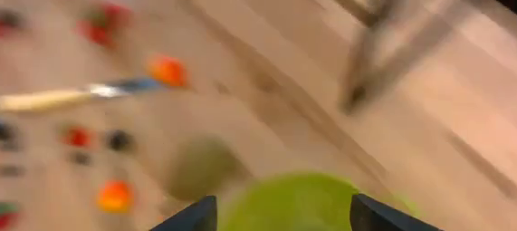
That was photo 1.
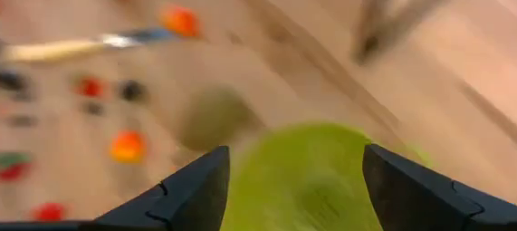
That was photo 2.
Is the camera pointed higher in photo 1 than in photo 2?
yes
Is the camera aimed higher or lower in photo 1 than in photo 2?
higher
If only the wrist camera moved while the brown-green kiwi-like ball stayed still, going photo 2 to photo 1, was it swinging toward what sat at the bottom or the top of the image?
the top
